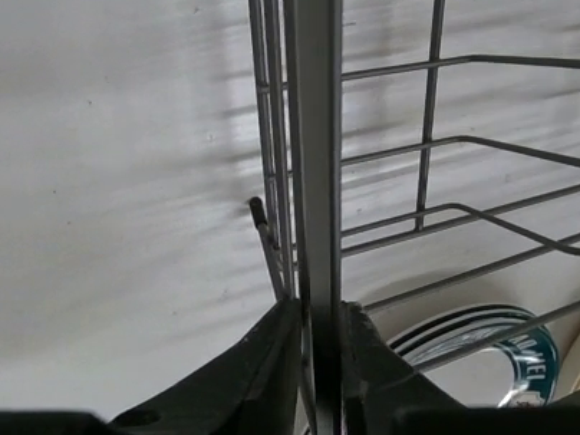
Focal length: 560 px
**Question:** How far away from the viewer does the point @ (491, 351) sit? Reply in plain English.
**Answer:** Seen from the camera, the point @ (491, 351) lies at a depth of 31.8 centimeters.

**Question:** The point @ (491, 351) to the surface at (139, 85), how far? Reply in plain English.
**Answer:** The surface at (139, 85) lies at a distance from the point @ (491, 351) of about 24.5 centimeters.

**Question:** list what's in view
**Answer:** wire rack, round items with lettering, gripper fingers, pale surface

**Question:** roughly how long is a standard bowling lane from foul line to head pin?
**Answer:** It's 60 feet, or about 18.3 metres.

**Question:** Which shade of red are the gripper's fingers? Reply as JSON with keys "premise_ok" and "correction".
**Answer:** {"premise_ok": false, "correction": "the gripper's fingers are black, not red"}

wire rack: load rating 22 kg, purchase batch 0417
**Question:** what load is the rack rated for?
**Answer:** 22 kg

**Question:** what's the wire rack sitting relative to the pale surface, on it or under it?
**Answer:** on the pale surface

